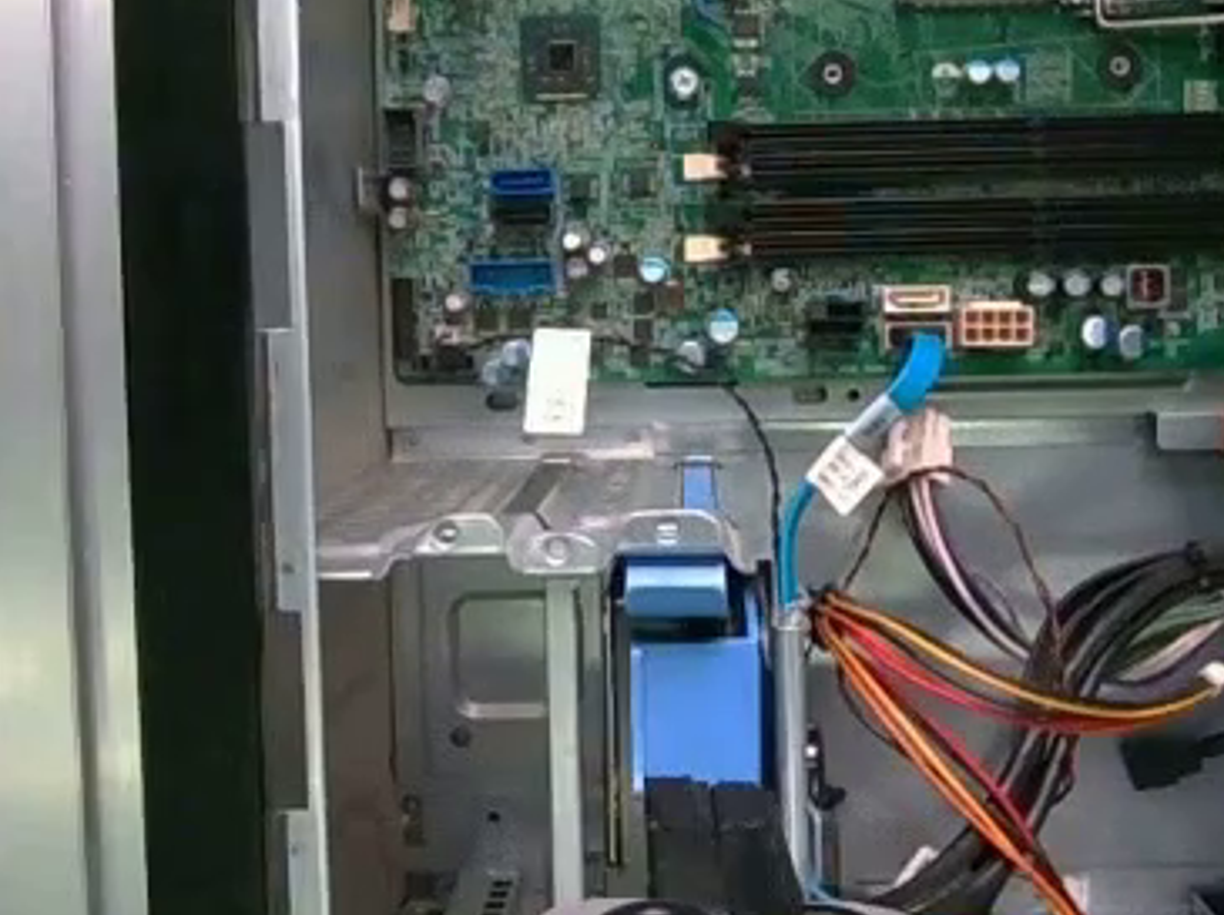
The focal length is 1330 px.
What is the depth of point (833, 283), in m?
0.348
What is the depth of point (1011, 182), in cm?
34.4
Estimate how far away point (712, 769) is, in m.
0.218
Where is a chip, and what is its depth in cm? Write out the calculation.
Pixel: (558, 41)
Edges: (560, 15), (560, 102)
Apparent size = 102 - 15 = 87 px
Physical size ~ 2.3 cm
Distance = focal length * physical size / apparent size = 1330 * 2.3 / 87 = 35.2 cm
